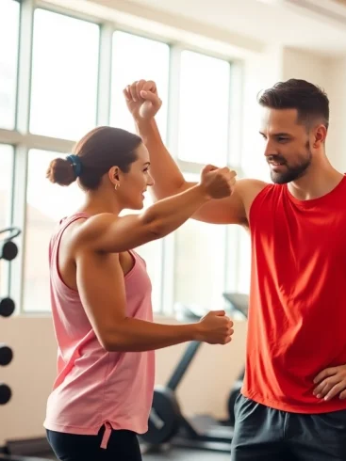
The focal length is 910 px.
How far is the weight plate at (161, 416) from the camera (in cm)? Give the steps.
Edge pixels: (169, 389), (152, 445)
Actual size ≈ 39.2 cm
Size in pixels = √((169 - 152)² + (445 - 389)²) = 59 px
Depth = focal length × actual size / size in pixels = 910 × 39.2 / 59 = 604.6 cm
